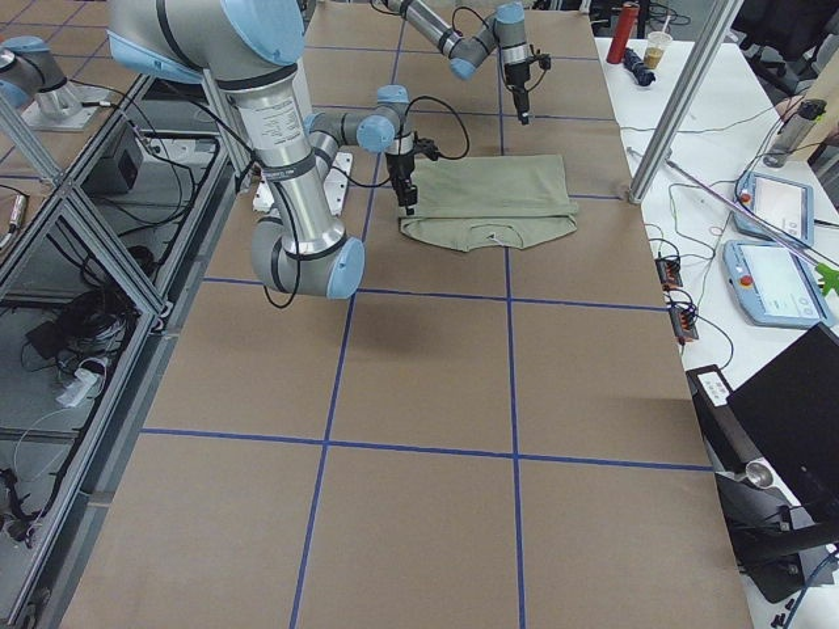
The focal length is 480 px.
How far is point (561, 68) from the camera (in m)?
1.868
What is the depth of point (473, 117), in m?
1.693
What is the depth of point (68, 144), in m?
1.627
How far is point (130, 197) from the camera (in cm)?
246.9
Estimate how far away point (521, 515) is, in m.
0.938
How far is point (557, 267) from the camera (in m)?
1.297
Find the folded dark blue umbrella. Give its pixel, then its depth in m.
(632, 62), 2.030 m
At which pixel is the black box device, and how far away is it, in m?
(119, 168), 2.419 m
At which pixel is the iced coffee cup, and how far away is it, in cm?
(657, 43), 201.8 cm
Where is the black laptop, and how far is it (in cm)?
(791, 406), 86.1 cm
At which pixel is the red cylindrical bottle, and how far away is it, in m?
(625, 22), 1.945 m
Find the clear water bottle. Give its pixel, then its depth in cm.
(795, 127), 164.0 cm
